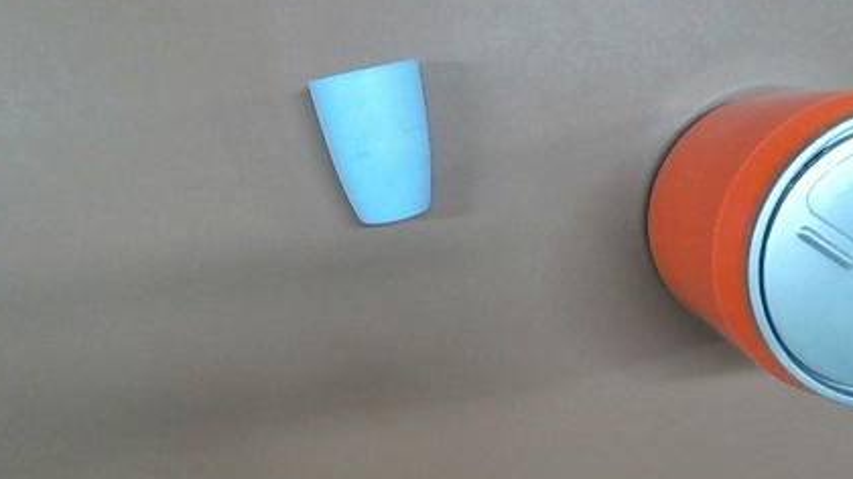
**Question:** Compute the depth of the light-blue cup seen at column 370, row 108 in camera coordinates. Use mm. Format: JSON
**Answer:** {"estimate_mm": 528}

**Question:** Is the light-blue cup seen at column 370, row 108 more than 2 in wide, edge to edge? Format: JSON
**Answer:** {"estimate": true}

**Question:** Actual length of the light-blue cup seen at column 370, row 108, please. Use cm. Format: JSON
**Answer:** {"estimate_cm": 10.9}

